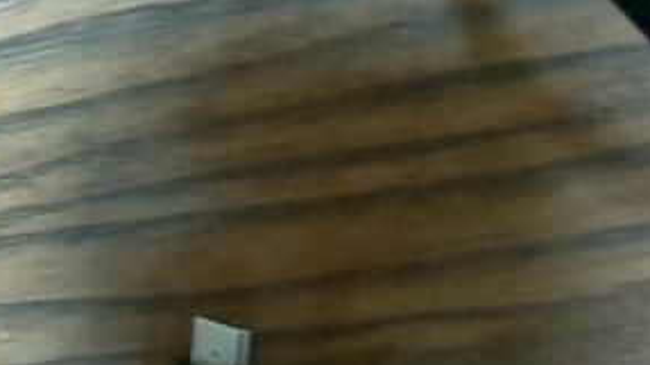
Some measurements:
Q: The point at column 639, row 261 is how far from the camera? Measure in inches.
A: Approximately 3.8 in.
Q: What distance is the point at column 268, row 264 from the camera at? Measure in inches.
A: Approximately 3.8 in.
Q: Tell me if the point at column 98, row 273 is beyond 2 in from the camera.
A: Yes.
Q: Checking: how far is the point at column 93, row 94 from my camera right now? Measure in inches.
A: Approximately 3.7 in.
Q: Find the depth of the point at column 107, row 98. Measure in inches.
A: Approximately 3.7 in.
Q: The point at column 268, row 264 to the point at column 98, row 273, how far? Measure in inches.
A: Approximately 0.9 in.
Q: What distance is the point at column 30, row 307 from the camera at? Measure in inches.
A: Approximately 3.9 in.
Q: Please report the distance between the lens and the point at column 544, row 30. Measure in inches.
A: Approximately 3.6 in.
